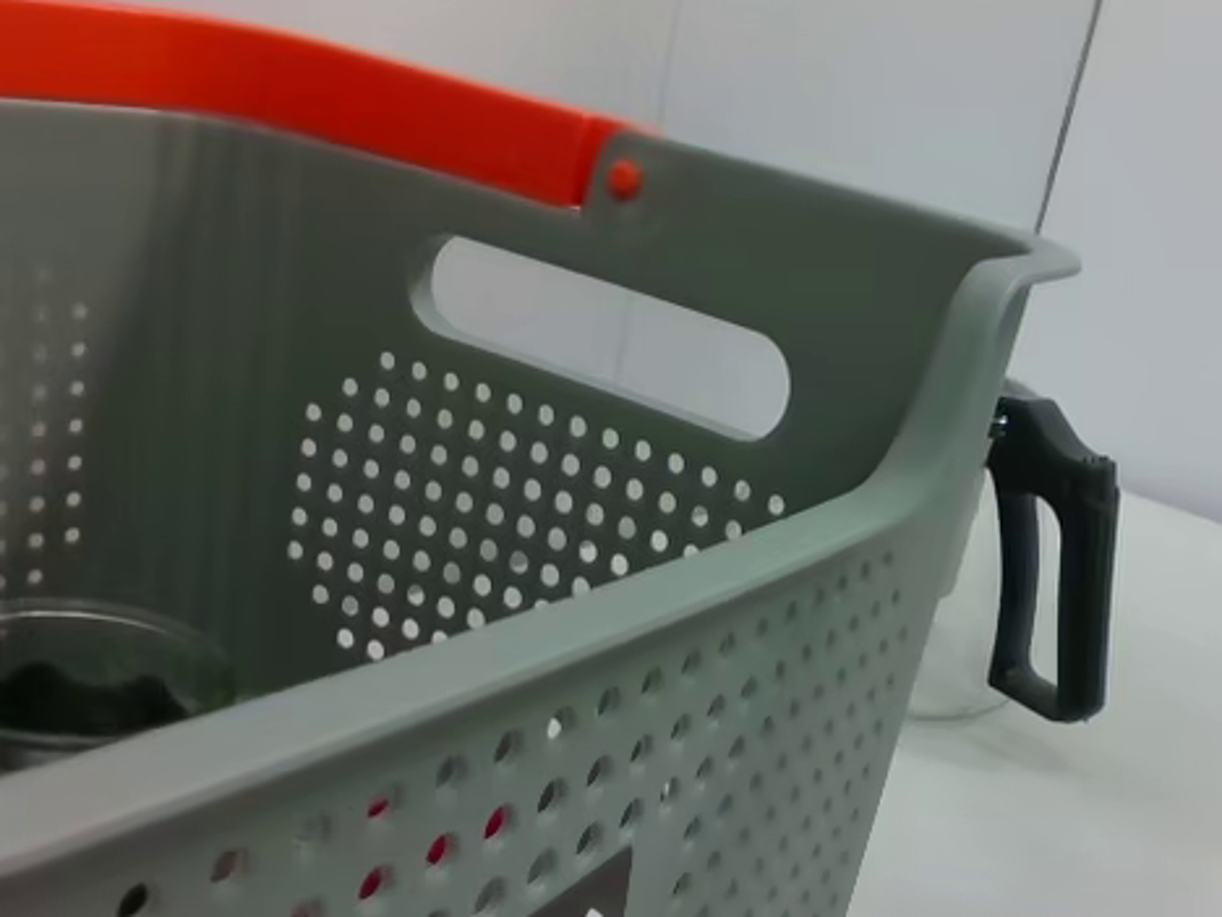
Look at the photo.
[request] Work out how long the black handle is.
[reply] 4.2 inches.
[request] Depth reading at the black handle?
[reply] 20.5 inches.
